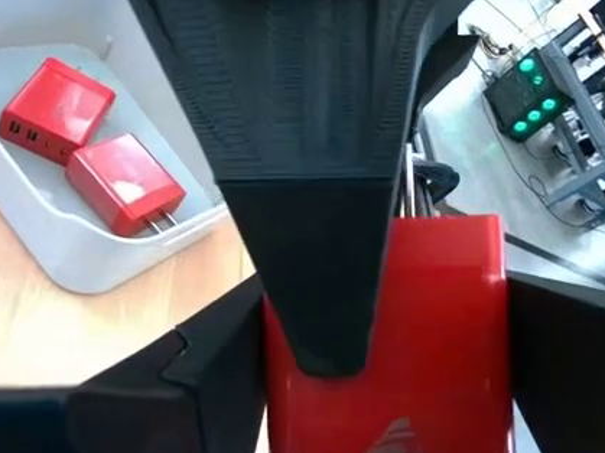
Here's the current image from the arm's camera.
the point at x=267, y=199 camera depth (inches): 3
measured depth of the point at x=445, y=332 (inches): 3
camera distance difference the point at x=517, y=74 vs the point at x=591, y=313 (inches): 124
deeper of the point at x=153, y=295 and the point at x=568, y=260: point at x=568, y=260
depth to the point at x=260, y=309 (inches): 3
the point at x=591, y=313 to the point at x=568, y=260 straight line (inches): 122
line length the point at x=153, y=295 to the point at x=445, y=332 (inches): 10
